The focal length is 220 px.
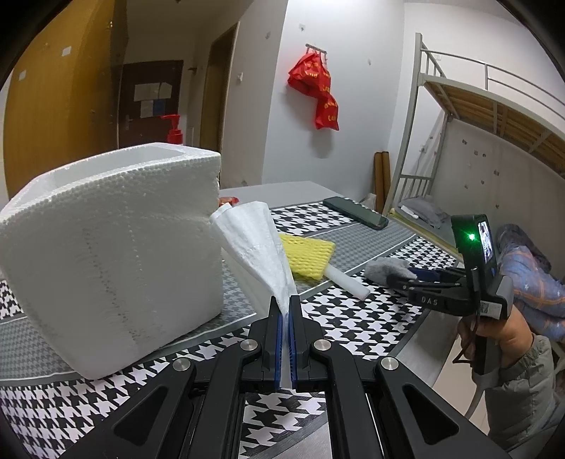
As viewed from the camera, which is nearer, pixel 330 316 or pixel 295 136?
pixel 330 316

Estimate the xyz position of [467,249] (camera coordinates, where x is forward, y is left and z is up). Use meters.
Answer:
(0.159, -0.181, -0.004)

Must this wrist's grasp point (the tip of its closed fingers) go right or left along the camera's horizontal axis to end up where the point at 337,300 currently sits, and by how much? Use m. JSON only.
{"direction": "right", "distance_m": 0.067}

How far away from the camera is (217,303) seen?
207 mm

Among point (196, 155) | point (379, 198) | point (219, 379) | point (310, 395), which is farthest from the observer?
point (379, 198)

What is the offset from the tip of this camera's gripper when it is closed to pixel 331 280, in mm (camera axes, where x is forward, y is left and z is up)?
(162, -65, -13)

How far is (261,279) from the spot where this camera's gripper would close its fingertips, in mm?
29

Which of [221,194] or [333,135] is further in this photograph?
[333,135]

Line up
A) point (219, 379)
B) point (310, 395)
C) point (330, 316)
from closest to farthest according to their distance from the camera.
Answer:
1. point (219, 379)
2. point (310, 395)
3. point (330, 316)

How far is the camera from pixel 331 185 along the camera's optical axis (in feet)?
6.252

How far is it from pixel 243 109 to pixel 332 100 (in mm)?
691

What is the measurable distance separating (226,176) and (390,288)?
1.963m

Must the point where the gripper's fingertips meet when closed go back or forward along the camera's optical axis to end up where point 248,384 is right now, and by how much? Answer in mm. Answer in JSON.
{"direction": "back", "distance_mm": 66}

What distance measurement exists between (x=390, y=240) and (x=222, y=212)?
39.8 centimetres

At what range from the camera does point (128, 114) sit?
2.294 metres

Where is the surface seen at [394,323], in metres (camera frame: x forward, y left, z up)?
(0.234, -0.137, -0.096)

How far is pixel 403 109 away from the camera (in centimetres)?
182.0

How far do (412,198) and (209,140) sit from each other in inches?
94.86

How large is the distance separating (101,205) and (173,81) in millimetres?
3932

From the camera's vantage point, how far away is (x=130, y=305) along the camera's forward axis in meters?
0.126

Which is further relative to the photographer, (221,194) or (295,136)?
(295,136)

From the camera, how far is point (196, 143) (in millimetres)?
2611

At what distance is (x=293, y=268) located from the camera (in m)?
0.287

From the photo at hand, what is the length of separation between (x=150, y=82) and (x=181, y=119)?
0.938 meters

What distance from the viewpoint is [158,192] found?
4.51 inches

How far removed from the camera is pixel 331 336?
214 millimetres

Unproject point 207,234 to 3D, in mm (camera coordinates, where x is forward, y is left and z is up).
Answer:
(162, 60, 8)
